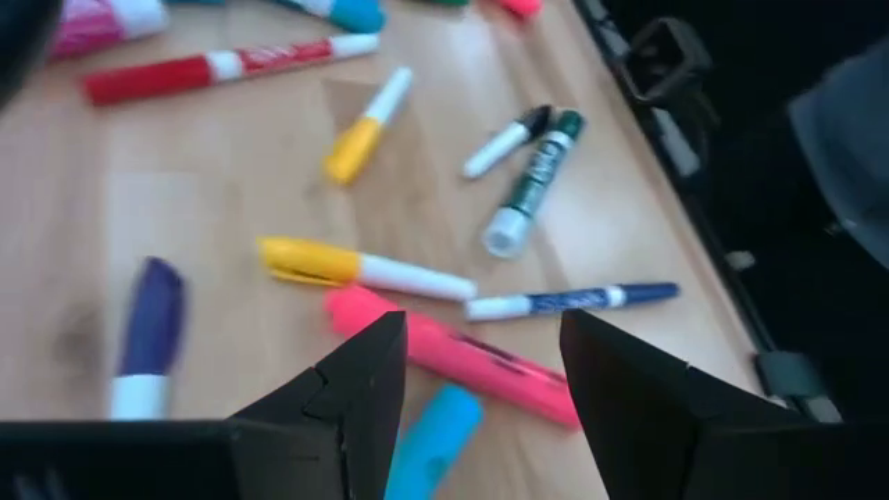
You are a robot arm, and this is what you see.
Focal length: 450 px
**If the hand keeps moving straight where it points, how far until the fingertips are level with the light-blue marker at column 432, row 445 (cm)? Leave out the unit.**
2.3

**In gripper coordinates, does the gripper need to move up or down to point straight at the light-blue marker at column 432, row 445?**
down

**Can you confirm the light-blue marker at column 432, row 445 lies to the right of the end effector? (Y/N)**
N

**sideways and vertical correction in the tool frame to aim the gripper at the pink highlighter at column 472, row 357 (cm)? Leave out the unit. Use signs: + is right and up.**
[-0.1, -3.9]

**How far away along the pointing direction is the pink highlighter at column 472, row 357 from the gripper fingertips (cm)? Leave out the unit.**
5.0

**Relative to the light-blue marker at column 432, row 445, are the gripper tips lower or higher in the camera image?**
higher

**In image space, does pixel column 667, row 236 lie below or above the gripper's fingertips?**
above

